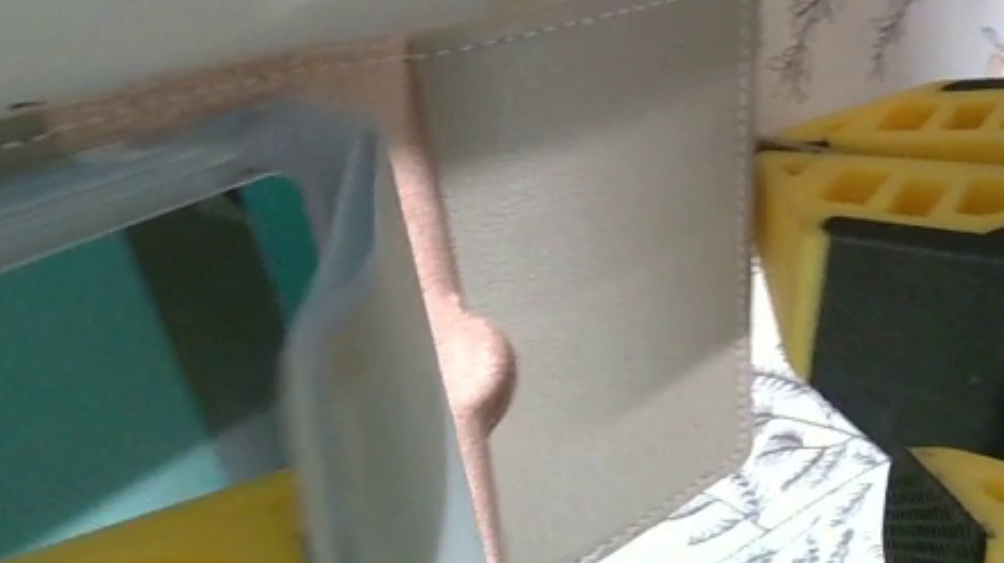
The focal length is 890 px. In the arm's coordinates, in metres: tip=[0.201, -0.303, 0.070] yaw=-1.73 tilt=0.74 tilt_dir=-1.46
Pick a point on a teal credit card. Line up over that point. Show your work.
Teal credit card: at (51, 395)
Spot straight below the gripper: (424, 340)
Offset right in the picture ~ -0.046 m
Offset up in the picture ~ 0.006 m, ignoring height (the point only appears below the landing spot because of the viewpoint)
Picture right, in the arm's axes = (cos(yaw), sin(yaw)) = (cos(-1.73), sin(-1.73)) = (-0.159, -0.987)
Picture up, in the arm's axes = (-sin(yaw), cos(yaw)) = (0.987, -0.159)
Move = offset right * picture right + offset up * picture up = -0.046 * (-0.159, -0.987) + 0.006 * (0.987, -0.159) = (0.013, 0.044) m
New position = tip + move = (0.201, -0.303) + (0.013, 0.044) = (0.214, -0.259) m
Distance to move = sqrt(0.013**2 + 0.044**2) = 0.046 m
Lined up before moving (within 0.02 m)? 0.046 >= 0.02, so no
